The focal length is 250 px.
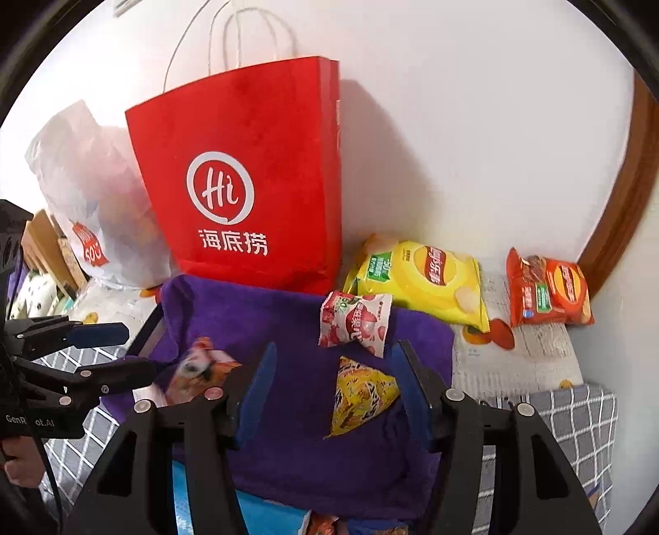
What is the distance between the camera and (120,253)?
266mm

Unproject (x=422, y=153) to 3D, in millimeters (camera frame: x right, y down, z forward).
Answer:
(106, -155, 271)

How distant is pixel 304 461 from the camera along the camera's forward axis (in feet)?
0.585

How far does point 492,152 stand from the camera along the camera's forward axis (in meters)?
0.246

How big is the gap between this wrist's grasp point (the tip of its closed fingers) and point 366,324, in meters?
0.131

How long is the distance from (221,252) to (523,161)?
0.408 m

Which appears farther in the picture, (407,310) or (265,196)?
(407,310)

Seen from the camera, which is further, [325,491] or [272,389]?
[272,389]

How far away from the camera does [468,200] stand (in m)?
0.301

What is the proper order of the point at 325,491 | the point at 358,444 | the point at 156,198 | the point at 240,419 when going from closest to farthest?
the point at 240,419 → the point at 325,491 → the point at 358,444 → the point at 156,198

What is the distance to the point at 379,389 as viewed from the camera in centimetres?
19.9

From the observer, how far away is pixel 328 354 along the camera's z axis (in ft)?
0.865

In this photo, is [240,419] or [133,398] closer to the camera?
[240,419]

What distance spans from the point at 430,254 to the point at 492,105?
0.705 ft

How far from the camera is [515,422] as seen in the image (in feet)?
0.186

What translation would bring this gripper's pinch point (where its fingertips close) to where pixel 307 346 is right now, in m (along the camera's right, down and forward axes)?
(-0.031, 0.036, 0.142)

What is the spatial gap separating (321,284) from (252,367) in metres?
0.204

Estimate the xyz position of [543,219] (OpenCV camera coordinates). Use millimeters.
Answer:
(322, -94, 288)

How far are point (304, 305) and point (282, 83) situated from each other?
0.222 meters

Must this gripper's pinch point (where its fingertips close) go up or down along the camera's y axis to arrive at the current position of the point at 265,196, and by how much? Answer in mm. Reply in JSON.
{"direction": "up", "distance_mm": 114}

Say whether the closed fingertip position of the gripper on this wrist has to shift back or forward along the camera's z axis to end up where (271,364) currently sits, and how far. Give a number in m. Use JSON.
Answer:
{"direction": "back", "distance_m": 0.026}

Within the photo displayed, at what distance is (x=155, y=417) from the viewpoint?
57mm

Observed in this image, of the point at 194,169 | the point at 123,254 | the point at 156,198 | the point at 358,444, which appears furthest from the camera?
the point at 123,254

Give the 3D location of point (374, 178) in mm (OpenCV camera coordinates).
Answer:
(50, -130, 305)

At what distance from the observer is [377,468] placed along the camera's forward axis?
0.567ft

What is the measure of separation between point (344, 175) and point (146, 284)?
0.346 metres

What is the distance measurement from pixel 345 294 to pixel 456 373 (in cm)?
15.1
